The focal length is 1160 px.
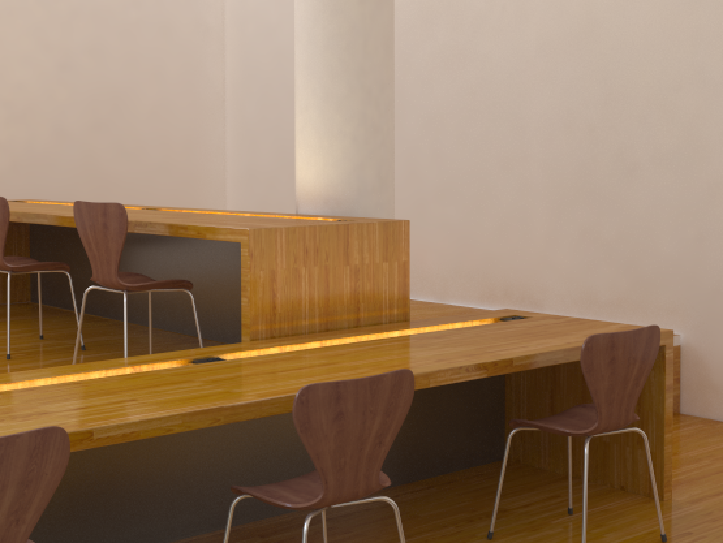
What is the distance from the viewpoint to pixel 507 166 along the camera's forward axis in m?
6.32

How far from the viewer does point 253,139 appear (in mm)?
7982

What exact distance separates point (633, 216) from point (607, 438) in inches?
66.4

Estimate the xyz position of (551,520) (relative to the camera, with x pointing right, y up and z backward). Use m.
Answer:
(0.63, -0.83, -3.99)

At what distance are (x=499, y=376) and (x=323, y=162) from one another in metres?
1.13

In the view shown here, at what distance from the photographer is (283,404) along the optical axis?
302 centimetres

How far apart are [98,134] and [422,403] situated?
155 inches

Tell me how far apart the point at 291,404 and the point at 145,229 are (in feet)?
5.11

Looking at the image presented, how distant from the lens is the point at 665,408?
13.8 feet

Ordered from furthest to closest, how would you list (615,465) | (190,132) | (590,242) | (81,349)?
(190,132)
(590,242)
(81,349)
(615,465)

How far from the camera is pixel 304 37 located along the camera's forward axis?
4.80 m

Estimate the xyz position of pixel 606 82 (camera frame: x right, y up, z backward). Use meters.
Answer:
(1.21, 0.94, -5.82)

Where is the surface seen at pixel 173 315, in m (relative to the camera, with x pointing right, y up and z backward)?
(-0.91, -0.22, -5.58)

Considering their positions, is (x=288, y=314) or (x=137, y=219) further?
(x=137, y=219)

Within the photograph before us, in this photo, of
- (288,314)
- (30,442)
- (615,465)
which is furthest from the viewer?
(615,465)

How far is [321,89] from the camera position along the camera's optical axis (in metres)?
4.77

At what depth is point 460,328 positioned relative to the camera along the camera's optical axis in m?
4.20

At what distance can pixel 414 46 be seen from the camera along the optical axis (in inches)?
266

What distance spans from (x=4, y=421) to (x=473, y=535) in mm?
1716

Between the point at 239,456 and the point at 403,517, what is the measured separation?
603mm

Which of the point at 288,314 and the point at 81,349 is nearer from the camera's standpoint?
the point at 288,314

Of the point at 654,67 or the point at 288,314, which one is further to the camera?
the point at 654,67

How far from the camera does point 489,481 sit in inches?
175
